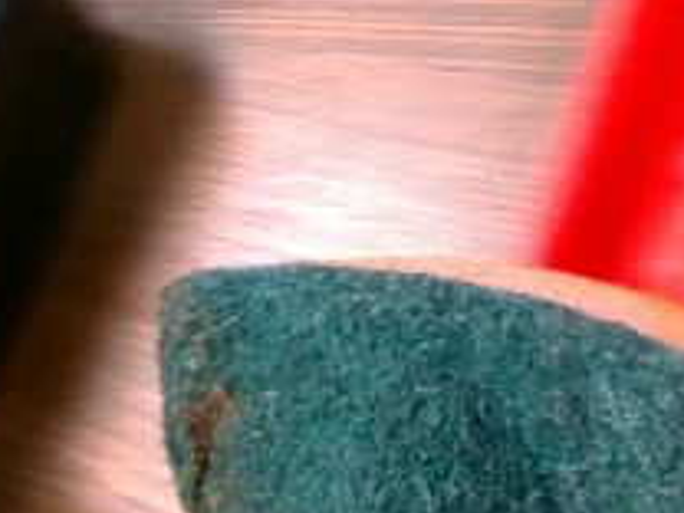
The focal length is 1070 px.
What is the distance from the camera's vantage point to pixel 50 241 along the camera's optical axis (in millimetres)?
227

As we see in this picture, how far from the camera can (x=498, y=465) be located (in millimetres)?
87

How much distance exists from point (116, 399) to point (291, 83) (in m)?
0.072

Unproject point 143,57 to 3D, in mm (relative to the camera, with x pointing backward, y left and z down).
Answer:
(-241, 44, -43)

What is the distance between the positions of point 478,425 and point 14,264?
0.501ft

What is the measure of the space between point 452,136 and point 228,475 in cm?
11.5

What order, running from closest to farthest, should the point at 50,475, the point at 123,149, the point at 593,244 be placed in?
the point at 593,244
the point at 50,475
the point at 123,149

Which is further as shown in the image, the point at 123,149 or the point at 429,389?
the point at 123,149

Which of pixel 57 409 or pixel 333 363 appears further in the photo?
pixel 57 409

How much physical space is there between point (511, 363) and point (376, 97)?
4.89 inches

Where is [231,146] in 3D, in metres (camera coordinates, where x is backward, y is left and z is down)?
(-0.219, 0.022, -0.022)

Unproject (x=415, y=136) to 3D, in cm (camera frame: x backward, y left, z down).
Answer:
(-20.1, -1.4, -2.2)

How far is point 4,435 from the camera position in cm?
21.6

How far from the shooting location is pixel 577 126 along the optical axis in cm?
18.7

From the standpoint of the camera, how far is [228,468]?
9.5 centimetres

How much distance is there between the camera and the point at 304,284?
99 mm

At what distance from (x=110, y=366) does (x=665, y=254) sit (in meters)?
0.108

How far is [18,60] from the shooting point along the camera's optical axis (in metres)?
0.204

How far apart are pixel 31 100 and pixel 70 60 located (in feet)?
0.043

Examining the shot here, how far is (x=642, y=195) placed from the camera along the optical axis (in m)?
0.172

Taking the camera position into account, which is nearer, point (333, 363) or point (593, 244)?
point (333, 363)

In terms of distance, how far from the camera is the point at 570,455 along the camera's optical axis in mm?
88

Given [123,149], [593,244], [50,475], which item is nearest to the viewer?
[593,244]
